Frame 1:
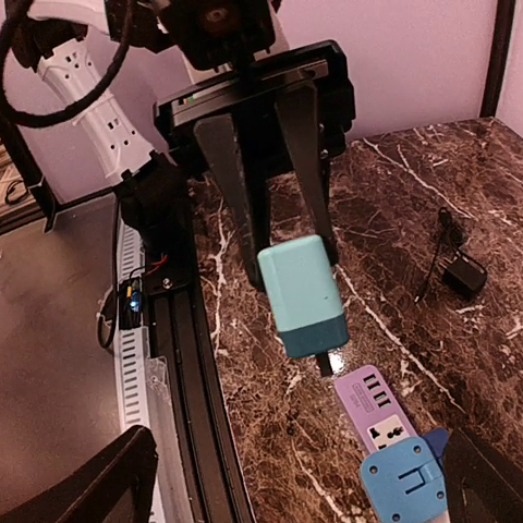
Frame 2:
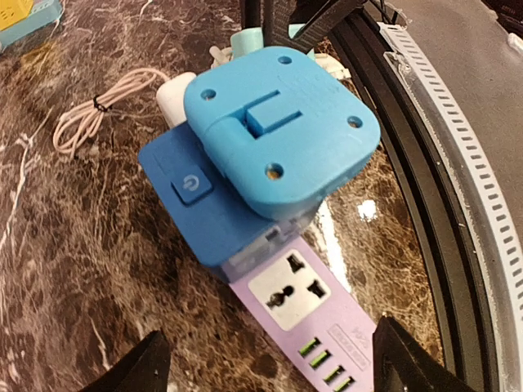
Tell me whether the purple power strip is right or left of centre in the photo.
right
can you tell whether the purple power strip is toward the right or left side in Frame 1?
right
